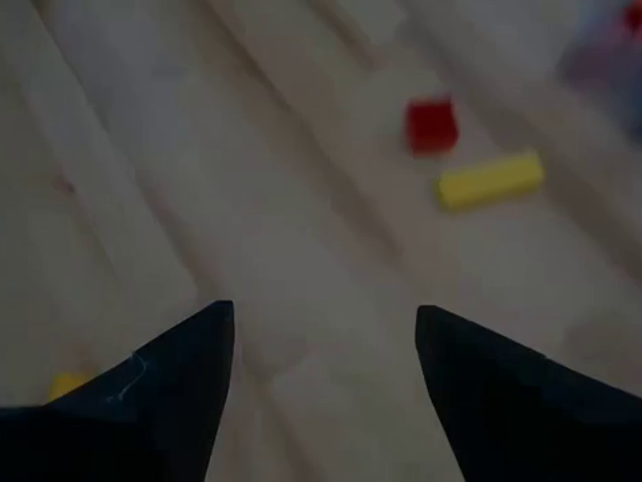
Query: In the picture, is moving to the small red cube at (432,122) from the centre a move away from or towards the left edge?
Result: Away from
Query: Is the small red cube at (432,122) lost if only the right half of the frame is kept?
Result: No
